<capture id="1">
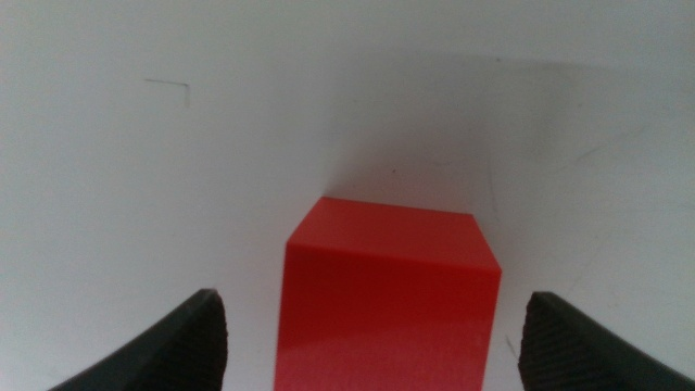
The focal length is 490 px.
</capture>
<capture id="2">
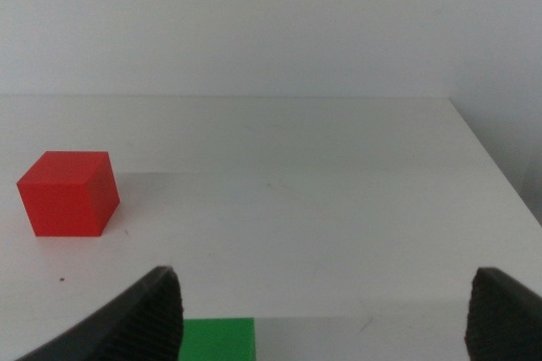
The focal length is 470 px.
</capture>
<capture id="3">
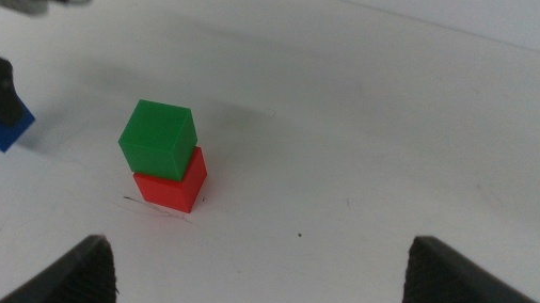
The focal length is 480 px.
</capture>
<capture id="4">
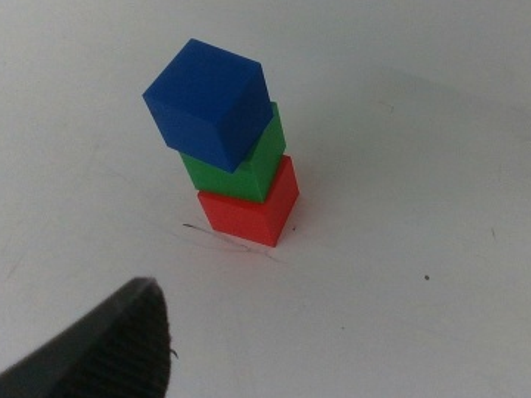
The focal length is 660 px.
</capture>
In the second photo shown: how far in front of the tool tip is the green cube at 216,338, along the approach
8.7 cm from the fingertips.

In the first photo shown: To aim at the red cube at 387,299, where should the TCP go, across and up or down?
You'd go 0.3 cm to the right and 1.2 cm up.

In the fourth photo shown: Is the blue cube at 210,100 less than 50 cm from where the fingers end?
Yes

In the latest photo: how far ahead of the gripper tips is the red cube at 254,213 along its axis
30.4 cm forward.

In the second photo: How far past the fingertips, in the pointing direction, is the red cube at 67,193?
Roughly 22.9 cm ahead of the tips.

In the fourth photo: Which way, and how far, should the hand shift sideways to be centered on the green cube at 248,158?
Looks like 5.9 cm to the left.

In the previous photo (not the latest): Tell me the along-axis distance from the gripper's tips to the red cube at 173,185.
30.3 cm along the approach axis.

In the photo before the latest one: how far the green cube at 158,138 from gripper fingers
That's about 30.1 cm.

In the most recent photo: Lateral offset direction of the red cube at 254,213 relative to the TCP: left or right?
Should be left.

